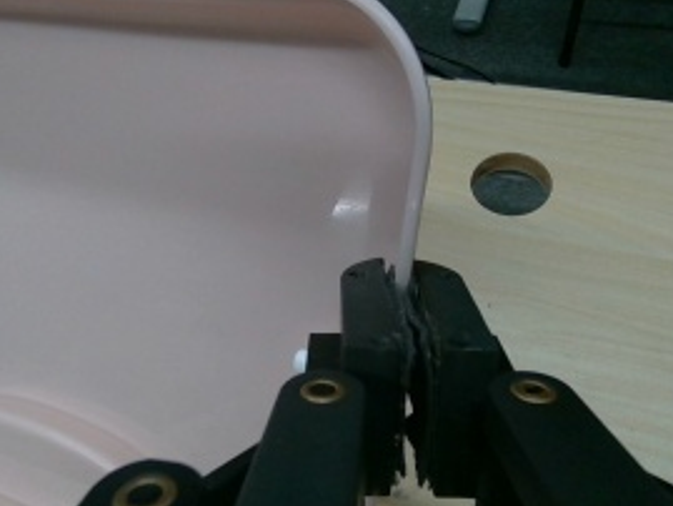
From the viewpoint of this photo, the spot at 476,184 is 349 millimeters away.
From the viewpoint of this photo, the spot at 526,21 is 1290 millimeters away.
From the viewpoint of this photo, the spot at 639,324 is 281 millimeters away.
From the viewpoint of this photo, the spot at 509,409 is 66 millimeters away.
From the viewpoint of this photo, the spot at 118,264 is 188 millimeters away.
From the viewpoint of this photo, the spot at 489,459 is 73 millimeters away.
